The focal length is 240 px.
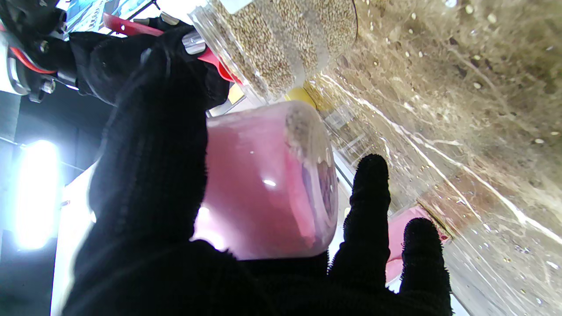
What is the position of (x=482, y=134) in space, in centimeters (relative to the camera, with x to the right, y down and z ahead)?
(10.1, -1.4, 12.1)

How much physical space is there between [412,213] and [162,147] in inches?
11.52

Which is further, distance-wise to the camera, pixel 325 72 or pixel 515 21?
pixel 325 72

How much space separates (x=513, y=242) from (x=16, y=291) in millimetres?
2653

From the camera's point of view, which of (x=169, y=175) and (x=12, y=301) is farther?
(x=12, y=301)

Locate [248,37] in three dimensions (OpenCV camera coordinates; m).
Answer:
(-0.020, -0.070, 0.135)

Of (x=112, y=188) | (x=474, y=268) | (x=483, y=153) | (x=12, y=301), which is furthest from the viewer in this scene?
(x=12, y=301)

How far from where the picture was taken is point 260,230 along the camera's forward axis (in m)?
0.09

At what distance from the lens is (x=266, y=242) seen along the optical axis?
0.09 m

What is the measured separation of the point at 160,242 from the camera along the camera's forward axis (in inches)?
2.31

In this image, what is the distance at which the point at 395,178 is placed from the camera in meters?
0.30

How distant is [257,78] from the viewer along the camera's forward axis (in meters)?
0.15

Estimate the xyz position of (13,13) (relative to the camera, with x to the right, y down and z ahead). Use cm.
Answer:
(-18.3, -10.0, 15.7)

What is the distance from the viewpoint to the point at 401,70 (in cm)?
14.8

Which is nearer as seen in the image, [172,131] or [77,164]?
[172,131]

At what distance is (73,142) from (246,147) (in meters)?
3.11

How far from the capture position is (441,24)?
0.10 meters

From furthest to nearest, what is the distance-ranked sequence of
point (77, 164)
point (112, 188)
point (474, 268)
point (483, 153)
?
point (77, 164)
point (474, 268)
point (483, 153)
point (112, 188)

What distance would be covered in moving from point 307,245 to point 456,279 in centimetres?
37.8

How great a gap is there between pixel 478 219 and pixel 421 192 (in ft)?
0.24

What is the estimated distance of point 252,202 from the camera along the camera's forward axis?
8.9cm

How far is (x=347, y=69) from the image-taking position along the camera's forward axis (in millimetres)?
220
